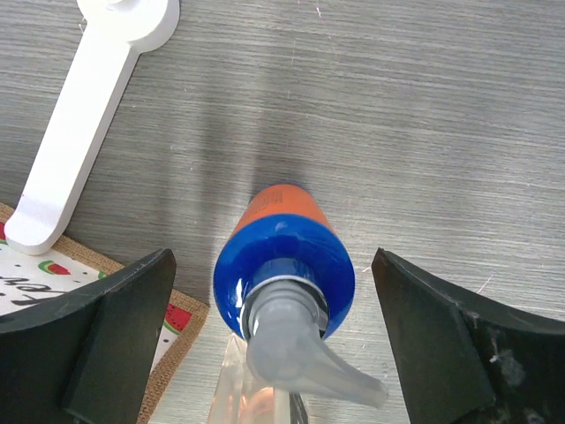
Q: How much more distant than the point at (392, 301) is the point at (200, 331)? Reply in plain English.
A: Something like 155 millimeters.
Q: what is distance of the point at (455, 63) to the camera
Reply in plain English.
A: That's 243 millimeters.
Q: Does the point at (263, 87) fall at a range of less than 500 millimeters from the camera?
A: Yes.
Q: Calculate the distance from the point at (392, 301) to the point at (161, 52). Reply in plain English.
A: It's about 225 millimeters.
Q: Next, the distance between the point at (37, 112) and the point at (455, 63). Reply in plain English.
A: It's about 304 millimeters.
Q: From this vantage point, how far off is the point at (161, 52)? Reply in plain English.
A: The depth is 243 millimeters.
